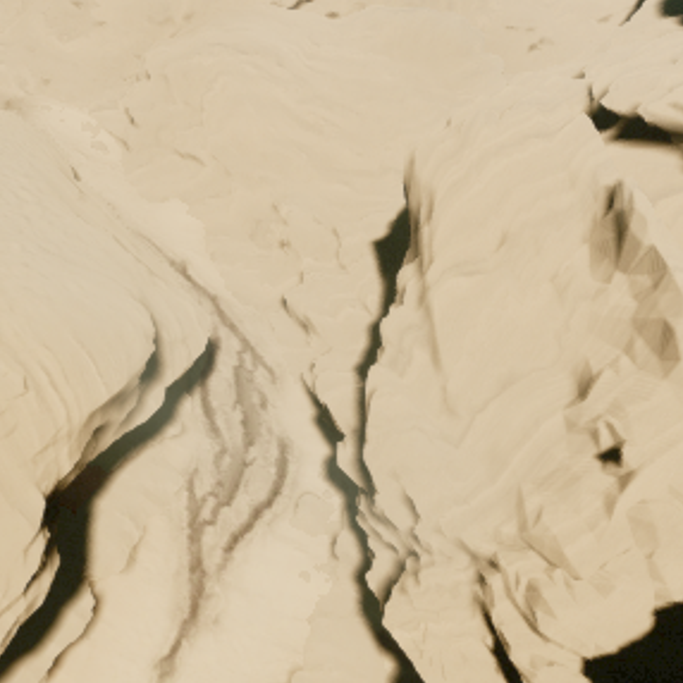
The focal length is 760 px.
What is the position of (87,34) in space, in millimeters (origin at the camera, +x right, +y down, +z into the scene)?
(-15915, -19311, 46279)

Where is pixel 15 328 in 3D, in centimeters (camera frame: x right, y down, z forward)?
(-874, -45, 2056)

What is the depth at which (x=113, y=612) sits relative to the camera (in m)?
26.8

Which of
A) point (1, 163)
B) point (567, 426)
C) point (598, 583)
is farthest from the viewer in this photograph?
point (1, 163)

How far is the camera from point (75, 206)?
2812 cm

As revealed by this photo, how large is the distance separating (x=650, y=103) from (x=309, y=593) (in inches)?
813

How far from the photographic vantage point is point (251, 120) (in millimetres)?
39602

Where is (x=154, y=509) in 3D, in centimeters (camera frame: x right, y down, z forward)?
(-691, 604, 2881)

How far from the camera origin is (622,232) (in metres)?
19.5

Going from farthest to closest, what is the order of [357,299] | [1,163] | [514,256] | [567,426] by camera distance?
[357,299], [1,163], [514,256], [567,426]

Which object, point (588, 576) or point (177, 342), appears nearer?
point (588, 576)

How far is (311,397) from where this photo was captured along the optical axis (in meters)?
34.8

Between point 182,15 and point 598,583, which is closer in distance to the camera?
point 598,583

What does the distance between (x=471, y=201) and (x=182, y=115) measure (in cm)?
2378

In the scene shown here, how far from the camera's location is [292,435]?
33173mm

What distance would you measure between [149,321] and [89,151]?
23009mm

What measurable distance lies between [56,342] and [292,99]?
23.7 meters

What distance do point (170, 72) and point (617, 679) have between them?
35608 millimetres

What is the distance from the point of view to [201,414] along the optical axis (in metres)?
32.4

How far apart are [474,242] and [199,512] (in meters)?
15.1

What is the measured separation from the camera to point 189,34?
43487 millimetres

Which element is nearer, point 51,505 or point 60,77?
point 51,505

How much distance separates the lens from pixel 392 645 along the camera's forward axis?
2880 cm
